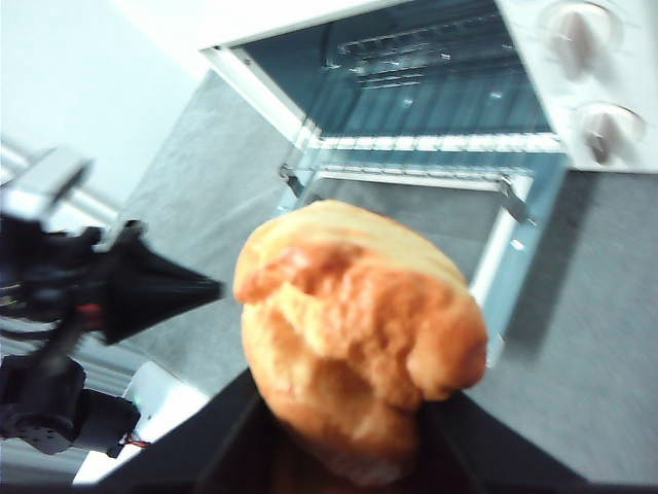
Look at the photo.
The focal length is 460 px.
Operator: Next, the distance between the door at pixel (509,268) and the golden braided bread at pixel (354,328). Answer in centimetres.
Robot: ~27 cm
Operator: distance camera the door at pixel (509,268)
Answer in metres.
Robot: ~0.32 m
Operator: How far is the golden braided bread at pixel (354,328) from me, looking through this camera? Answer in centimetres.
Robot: ~8 cm
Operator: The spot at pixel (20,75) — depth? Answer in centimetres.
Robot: ~128 cm
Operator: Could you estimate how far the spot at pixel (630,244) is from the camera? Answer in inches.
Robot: ~13 in
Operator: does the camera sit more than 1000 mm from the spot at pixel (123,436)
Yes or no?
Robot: No
